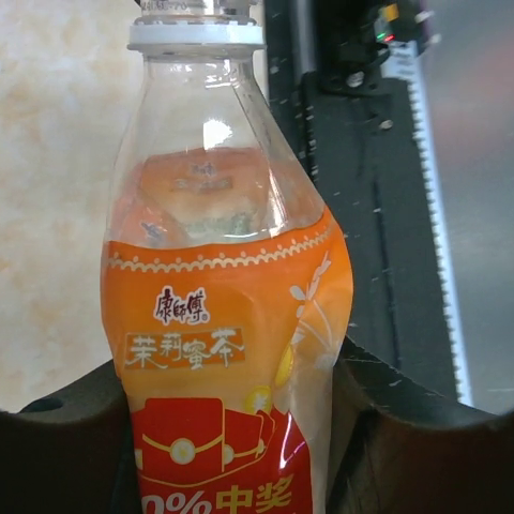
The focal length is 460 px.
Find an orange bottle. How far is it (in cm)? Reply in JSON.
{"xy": [228, 281], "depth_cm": 8.5}
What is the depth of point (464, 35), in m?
0.513
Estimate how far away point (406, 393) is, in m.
0.082
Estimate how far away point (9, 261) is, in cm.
33.1
